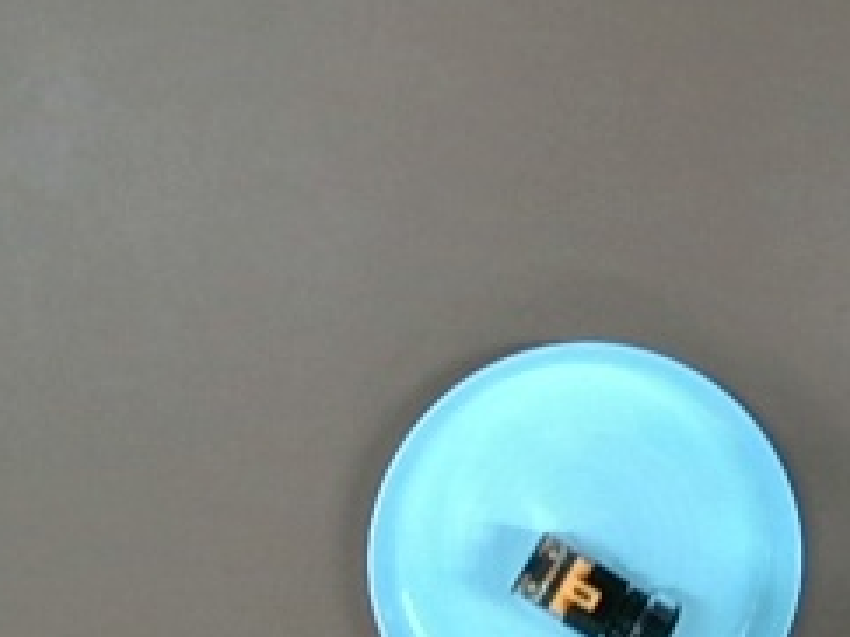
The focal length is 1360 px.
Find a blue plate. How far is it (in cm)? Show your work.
Location: (613, 449)
Endpoints: (369, 560), (799, 560)
Apparent span = 799 − 369 = 430 px
Real span ≈ 18.5 cm
Distance = focal length × real span / apparent span = 1360 × 18.5 / 430 = 58.5 cm
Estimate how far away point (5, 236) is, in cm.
58.8
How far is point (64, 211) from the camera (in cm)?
58.8
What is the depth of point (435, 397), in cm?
59.6
